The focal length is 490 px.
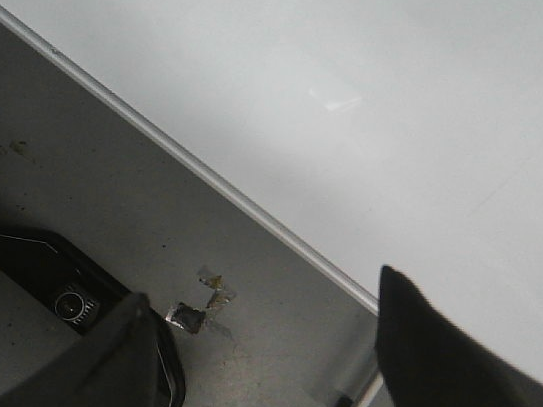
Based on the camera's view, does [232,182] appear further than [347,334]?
No

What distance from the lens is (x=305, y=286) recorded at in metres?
1.13

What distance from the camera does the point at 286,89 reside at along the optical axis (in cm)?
35.4

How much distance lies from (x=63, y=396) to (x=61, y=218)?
1115mm

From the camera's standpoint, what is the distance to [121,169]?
1130 millimetres

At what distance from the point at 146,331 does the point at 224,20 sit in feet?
0.94

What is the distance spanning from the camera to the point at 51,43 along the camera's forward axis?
0.44 meters

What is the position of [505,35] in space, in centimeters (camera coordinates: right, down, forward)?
(12.6, -9.1, 26.9)

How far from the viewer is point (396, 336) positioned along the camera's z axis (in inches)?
4.06

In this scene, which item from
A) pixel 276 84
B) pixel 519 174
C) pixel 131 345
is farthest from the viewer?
pixel 276 84

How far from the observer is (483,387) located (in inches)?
2.89

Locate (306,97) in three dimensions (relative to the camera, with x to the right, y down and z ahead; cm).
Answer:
(2.5, -7.6, 35.1)

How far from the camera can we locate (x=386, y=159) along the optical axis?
35.0 cm

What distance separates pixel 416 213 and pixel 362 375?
84.4cm

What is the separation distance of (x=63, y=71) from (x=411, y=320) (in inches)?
17.75

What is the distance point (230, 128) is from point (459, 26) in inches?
7.50

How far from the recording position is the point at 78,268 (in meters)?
0.98

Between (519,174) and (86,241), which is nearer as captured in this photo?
(519,174)

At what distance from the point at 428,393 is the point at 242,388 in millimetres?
1067

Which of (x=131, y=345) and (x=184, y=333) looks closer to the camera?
(x=131, y=345)

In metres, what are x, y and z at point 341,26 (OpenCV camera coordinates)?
(0.044, -0.111, 0.308)

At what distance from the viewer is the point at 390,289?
0.11 metres

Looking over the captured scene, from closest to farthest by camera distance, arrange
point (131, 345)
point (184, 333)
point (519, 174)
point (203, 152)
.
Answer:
point (131, 345), point (519, 174), point (203, 152), point (184, 333)
